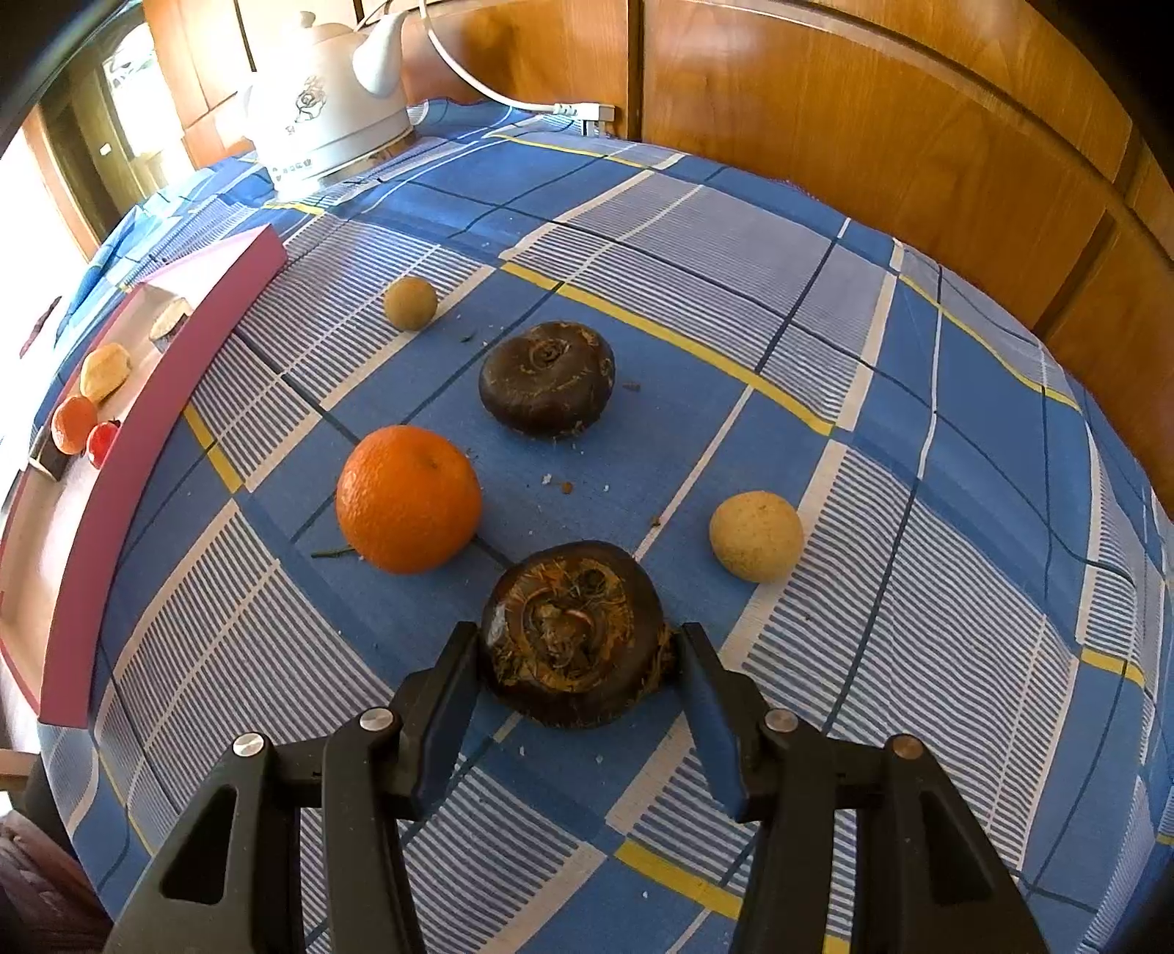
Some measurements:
Prompt: Real dimensions only: which is smaller, the pale yellow round fruit located at (409, 299) or the orange located at (409, 492)?
Response: pale yellow round fruit

Prompt: If the robot picked up the pale yellow round fruit located at (409, 299), which way would it have to carry it in the image to reach the orange located at (409, 492), down or up?
Response: down

Prompt: Is the dark fruit located at (548, 379) too wide to fit between gripper fingers that open to 10 cm? Answer yes or no.
Response: No.

Prompt: Which lateral direction should the orange located at (409, 492) be displaced in so that it is horizontally centred in the frame, the camera remaining stationary?
Response: right

Prompt: Hey, the place where the dark fruit located at (548, 379) is: how would the orange located at (409, 492) have to move to get there, in the camera's left/right, up/down and forward/back? [centimetres]
Response: right 3.3; up 3.6; forward 2.8

Prompt: Does the orange located at (409, 492) have to move farther from or closer to the camera to get to the pale yellow round fruit located at (409, 299)?
Response: farther

